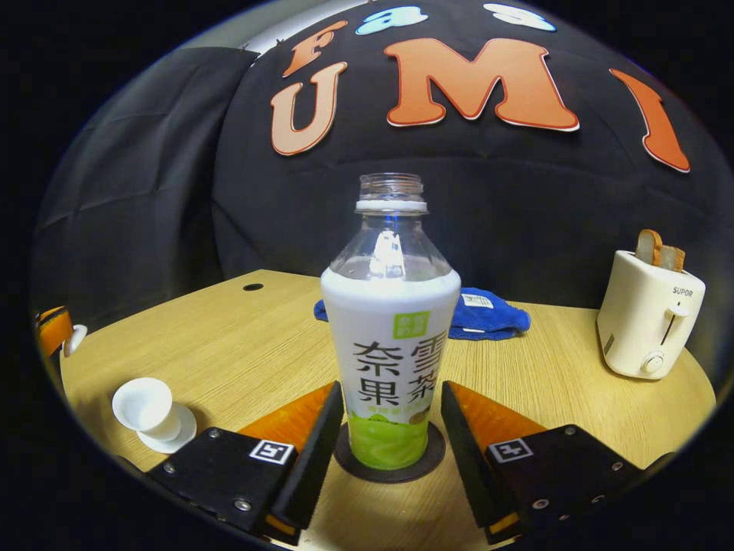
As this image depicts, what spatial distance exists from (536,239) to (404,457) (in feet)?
1.25

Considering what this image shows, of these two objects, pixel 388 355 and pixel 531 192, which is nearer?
pixel 388 355

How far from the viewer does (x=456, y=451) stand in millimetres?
84

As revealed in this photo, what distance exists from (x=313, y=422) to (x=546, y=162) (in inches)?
17.39

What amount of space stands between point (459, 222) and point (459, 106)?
9.40 inches

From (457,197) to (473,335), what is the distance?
25.1 centimetres

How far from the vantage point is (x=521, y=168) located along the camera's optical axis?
292 millimetres

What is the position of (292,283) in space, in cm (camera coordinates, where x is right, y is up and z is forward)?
(-18.0, -2.1, 57.1)

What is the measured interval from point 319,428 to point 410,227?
0.10 meters

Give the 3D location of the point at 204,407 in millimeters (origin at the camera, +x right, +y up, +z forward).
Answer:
(-169, -147, 172)

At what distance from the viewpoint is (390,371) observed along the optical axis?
8.2 centimetres

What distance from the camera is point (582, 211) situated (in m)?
0.26

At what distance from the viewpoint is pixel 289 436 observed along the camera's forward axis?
78 mm

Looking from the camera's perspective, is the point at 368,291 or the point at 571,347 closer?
the point at 368,291

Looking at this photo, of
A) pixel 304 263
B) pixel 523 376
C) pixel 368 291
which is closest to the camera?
pixel 368 291

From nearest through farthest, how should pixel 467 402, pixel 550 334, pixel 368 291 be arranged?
1. pixel 368 291
2. pixel 467 402
3. pixel 550 334

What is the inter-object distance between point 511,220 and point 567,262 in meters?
0.13

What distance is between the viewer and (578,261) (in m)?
0.29

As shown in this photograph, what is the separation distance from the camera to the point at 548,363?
0.707 feet

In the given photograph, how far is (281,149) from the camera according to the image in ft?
1.73

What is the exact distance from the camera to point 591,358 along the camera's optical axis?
197mm

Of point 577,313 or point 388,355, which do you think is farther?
point 577,313

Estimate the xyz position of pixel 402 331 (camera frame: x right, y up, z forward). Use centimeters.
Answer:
(1.1, -2.0, 7.5)
